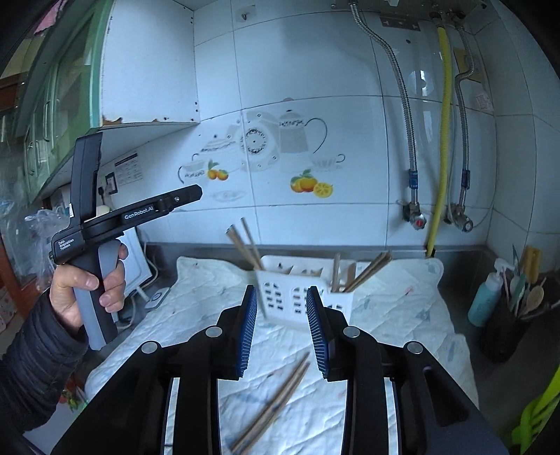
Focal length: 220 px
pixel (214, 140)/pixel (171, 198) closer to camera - Pixel (171, 198)
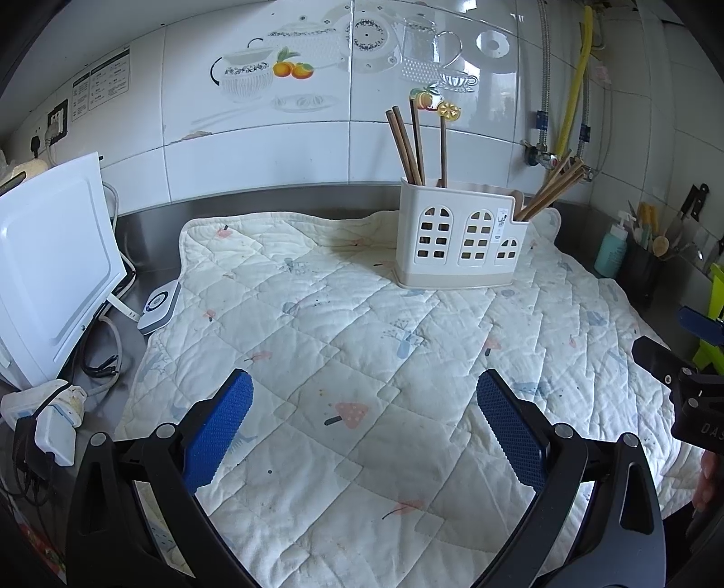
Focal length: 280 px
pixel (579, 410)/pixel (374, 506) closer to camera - Pixel (374, 506)
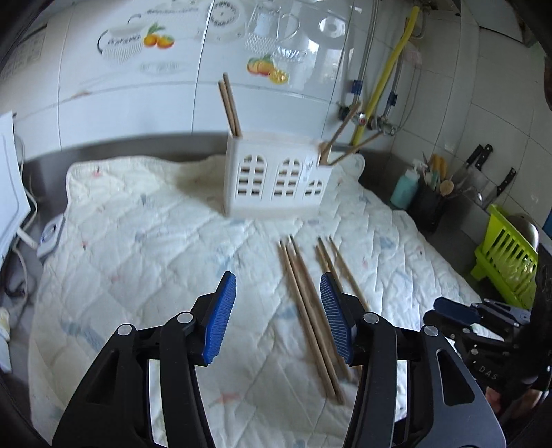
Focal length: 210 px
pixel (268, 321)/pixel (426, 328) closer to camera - Pixel (426, 328)
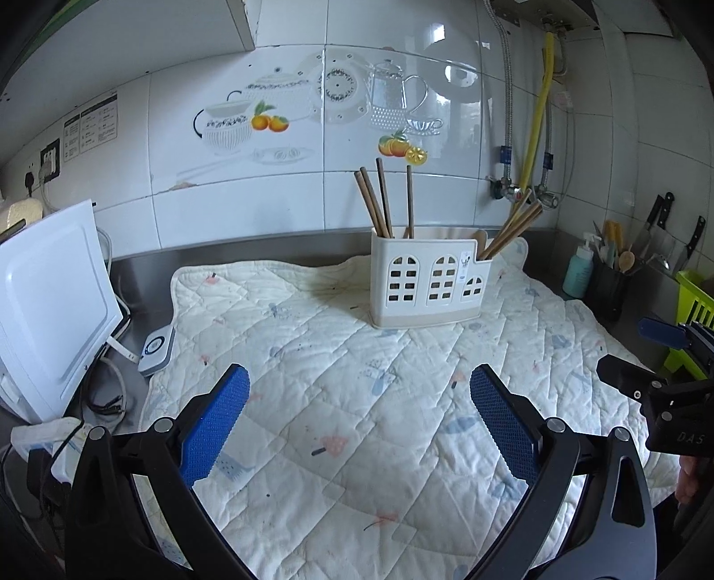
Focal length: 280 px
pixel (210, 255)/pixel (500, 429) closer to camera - Pixel (500, 429)
